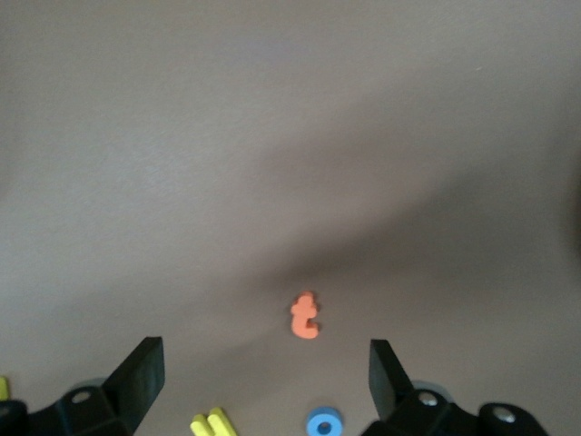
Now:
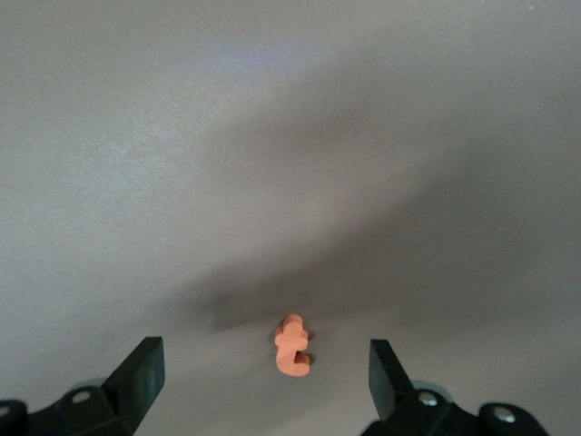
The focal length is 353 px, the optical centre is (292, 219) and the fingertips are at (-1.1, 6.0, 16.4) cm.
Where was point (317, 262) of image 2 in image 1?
[327, 251]
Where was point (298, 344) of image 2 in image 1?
[309, 314]
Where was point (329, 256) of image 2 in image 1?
[338, 247]
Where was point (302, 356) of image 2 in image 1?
[312, 323]
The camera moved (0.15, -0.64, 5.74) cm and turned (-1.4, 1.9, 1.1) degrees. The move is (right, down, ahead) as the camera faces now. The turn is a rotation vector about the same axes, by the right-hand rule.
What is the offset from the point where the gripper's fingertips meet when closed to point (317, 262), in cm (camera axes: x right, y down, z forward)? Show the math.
Match in image 1: (327, 251)
Lens distortion: small
With the camera's turn undone = (327, 251) rotated by (1.4, -1.9, -1.1) degrees = (316, 242)
Parallax in y = 242 - 262 = -20 px
Pixels from centre = 242 - 219 = 23 px
Depth = (focal length * move down - pixels from centre * move ahead) / parallax = (353 * (-0.64) - 23 * 5.74) / (-20) = (-225.92 - 132.02) / (-20) = -357.94 / (-20) = 17.9 cm
Right of the camera = (x - centre x) * depth / focal length = (317 - 292) * 17.9 / 353 = 1.3 cm
Down from the camera = (y - centre y) * depth / focal length = (262 - 219) * 17.9 / 353 = 2.2 cm
Offset = (right, down, depth) - fingertips = (1.3, 2.2, 17.9) - (-1.1, 6.0, 16.4) = (2.4, -3.8, 1.5) cm
Is that point where the fingertips would close? no
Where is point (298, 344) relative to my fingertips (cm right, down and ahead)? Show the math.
Match in image 1: (309, 314)
Lens distortion: small
With the camera's turn undone = (309, 314) rotated by (1.4, -1.9, -1.1) degrees = (299, 304)
Parallax in y = 304 - 344 = -40 px
Pixels from centre = 304 - 219 = 85 px
Depth = (focal length * move down - pixels from centre * move ahead) / parallax = (353 * (-0.64) - 85 * 5.74) / (-40) = (-225.92 - 487.9) / (-40) = -713.82 / (-40) = 17.8 cm
Right of the camera = (x - centre x) * depth / focal length = (298 - 292) * 17.8 / 353 = 0.3 cm
Down from the camera = (y - centre y) * depth / focal length = (344 - 219) * 17.8 / 353 = 6.3 cm
Offset = (right, down, depth) - fingertips = (0.3, 6.3, 17.8) - (-1.1, 6.0, 16.4) = (1.4, 0.3, 1.4) cm
Is that point where the fingertips would close? maybe
